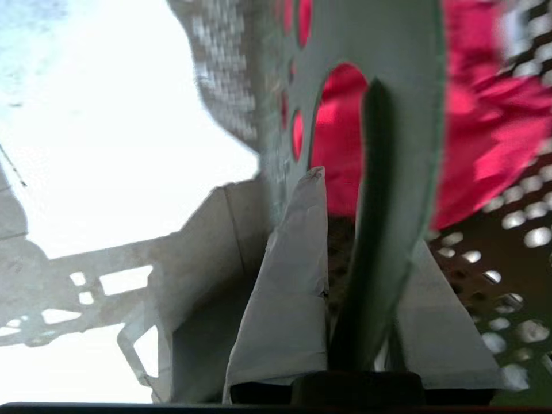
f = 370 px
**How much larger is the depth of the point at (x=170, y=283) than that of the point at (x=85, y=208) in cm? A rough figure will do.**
9 cm

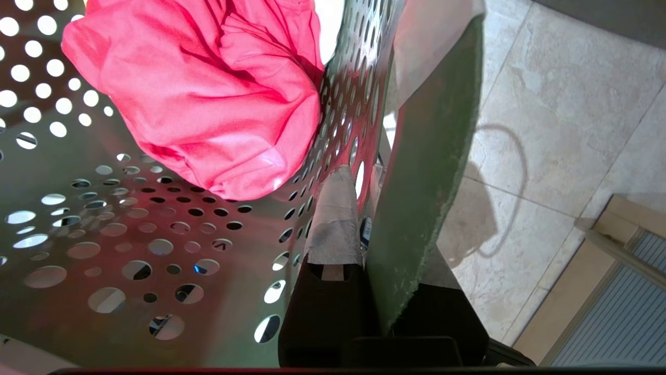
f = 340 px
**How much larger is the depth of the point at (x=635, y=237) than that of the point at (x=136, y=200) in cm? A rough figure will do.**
49 cm

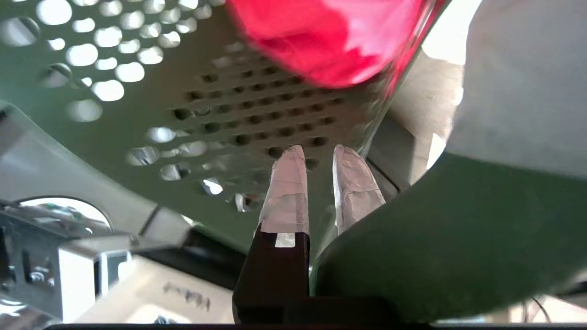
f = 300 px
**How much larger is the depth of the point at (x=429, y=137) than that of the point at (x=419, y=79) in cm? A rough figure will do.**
10 cm

